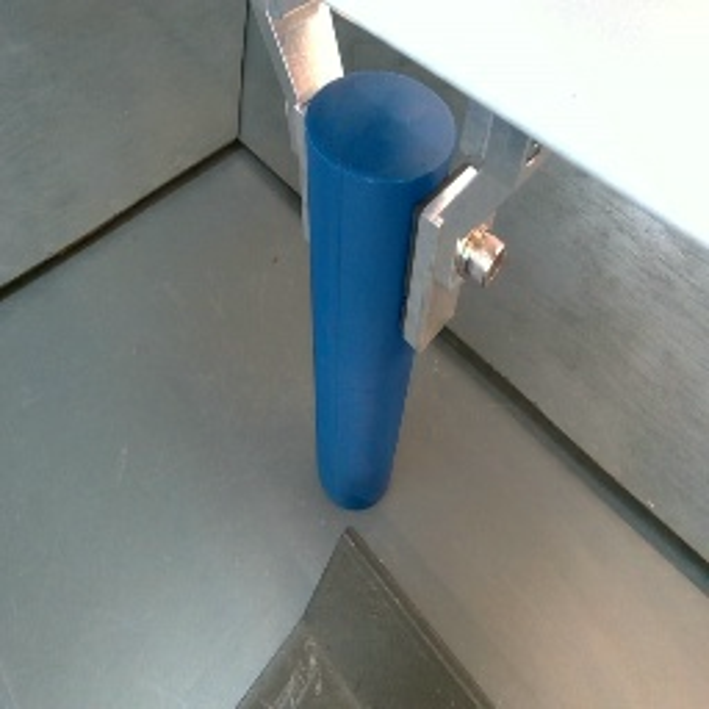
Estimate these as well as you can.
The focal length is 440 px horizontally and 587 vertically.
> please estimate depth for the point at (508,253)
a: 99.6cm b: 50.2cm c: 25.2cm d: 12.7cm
c
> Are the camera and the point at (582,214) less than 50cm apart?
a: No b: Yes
b
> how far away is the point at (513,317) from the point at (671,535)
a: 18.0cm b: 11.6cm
b
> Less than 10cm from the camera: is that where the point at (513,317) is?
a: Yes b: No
b
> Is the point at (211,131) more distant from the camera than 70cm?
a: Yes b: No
b
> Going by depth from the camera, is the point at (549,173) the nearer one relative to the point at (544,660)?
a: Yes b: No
b
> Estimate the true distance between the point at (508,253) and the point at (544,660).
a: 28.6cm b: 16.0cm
b
